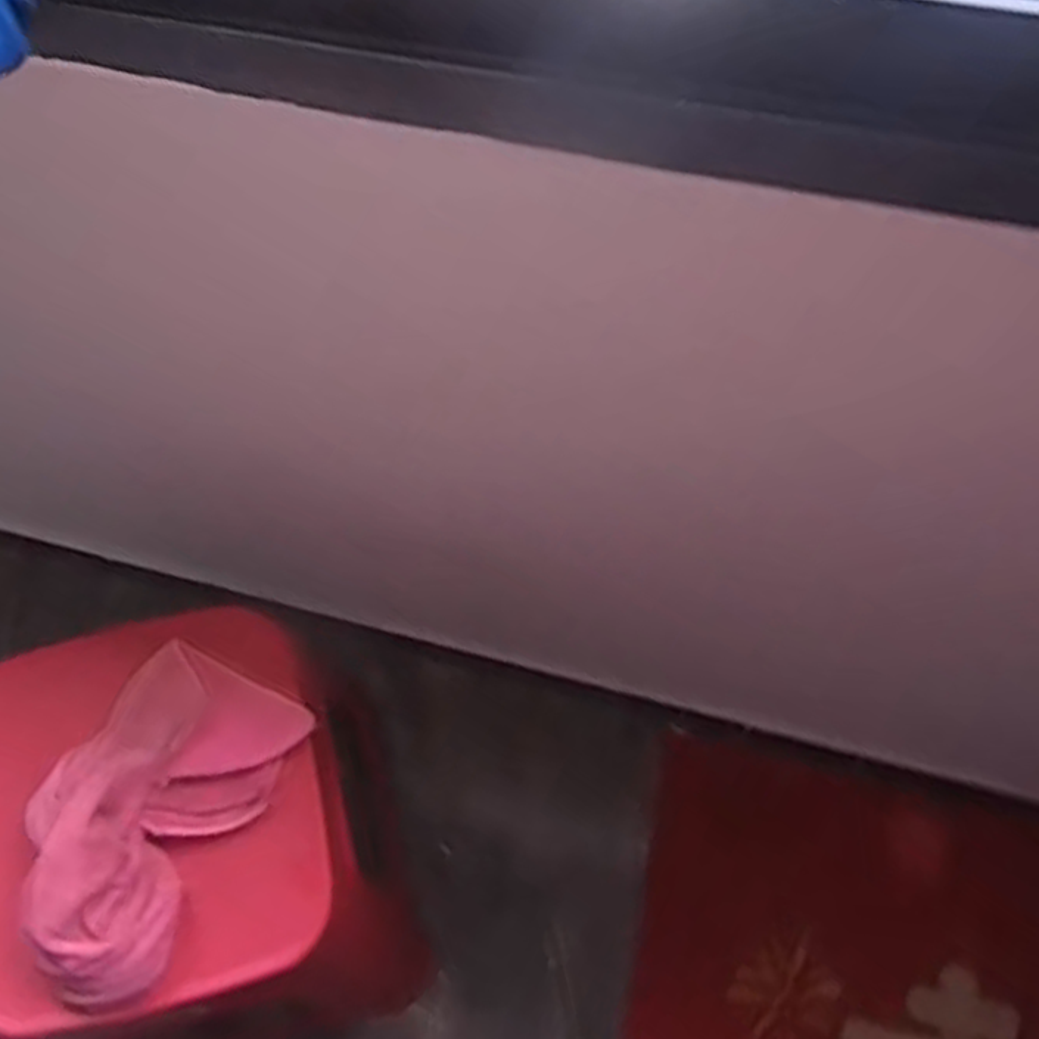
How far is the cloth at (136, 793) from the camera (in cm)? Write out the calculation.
Opposite edges: (250, 678), (55, 995)
Physical size ≈ 27.9 cm
Size in pixels = sqrt((250 - 55)^2 + (995 - 678)^2) = 372 px
Focal length ≈ 1060 px
Depth = focal length * physical size / size in pixels = 1060 * 27.9 / 372 = 79.5 cm
